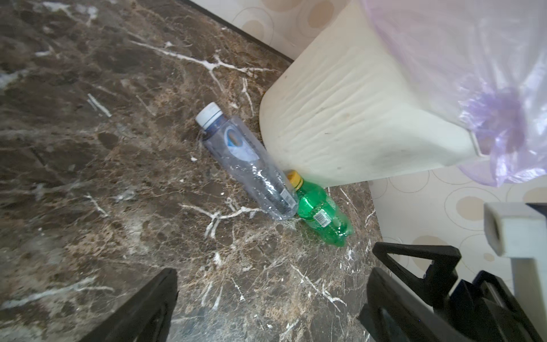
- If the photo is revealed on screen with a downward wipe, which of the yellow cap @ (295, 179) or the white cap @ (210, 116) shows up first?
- the white cap
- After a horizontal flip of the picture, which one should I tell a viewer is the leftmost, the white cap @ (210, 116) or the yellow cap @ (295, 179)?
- the yellow cap
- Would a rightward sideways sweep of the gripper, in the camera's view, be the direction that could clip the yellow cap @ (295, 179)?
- yes
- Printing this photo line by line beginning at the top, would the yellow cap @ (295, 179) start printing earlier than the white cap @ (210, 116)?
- no
